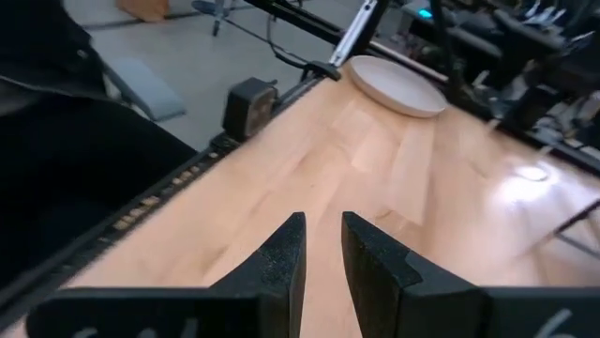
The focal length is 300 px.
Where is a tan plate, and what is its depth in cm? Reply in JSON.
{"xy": [397, 87], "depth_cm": 55.2}
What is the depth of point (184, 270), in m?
0.190
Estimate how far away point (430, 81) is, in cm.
61.3
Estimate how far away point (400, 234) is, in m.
0.280
